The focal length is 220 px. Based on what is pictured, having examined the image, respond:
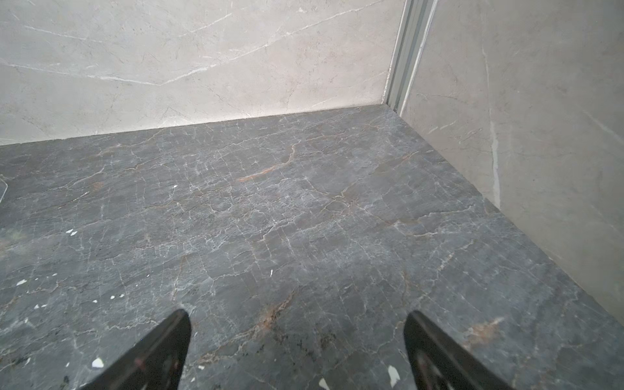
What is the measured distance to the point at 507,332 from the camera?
0.549 ft

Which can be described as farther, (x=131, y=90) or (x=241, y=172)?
(x=131, y=90)

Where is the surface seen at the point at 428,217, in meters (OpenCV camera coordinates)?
(0.143, 0.024, 0.244)

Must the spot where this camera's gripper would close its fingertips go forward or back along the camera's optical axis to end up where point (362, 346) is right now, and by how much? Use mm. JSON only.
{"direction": "forward", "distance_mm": 68}

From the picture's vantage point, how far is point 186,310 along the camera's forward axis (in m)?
0.183

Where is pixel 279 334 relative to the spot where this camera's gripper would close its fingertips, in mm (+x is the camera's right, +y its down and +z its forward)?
(-14, 50, 75)

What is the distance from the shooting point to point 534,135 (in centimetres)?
25.4

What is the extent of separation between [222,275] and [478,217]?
0.276 m

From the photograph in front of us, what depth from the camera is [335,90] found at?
1.449 ft

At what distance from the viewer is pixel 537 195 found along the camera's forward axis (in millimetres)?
258

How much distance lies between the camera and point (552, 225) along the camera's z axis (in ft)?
0.800

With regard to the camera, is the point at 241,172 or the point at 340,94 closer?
the point at 241,172

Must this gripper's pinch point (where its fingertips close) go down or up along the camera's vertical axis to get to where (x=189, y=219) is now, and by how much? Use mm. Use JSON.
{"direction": "up", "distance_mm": 25}

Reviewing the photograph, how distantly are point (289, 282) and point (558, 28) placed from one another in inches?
14.17

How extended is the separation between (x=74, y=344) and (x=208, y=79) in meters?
0.373

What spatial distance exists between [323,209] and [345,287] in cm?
8.8

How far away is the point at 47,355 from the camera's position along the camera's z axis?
163 mm

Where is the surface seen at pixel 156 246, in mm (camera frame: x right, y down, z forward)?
(-147, 49, 226)

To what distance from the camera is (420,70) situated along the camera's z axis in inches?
15.77

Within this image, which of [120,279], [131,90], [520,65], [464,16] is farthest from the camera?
[131,90]

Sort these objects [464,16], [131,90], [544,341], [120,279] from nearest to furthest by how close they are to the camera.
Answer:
[544,341] < [120,279] < [464,16] < [131,90]

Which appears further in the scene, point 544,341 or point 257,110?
point 257,110

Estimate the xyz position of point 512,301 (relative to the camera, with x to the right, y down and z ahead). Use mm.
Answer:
(178, 82, 183)

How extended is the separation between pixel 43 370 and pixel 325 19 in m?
0.500

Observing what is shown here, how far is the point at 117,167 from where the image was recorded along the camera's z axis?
12.51 inches

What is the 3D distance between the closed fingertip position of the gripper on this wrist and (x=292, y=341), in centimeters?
9.0

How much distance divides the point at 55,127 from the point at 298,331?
531mm
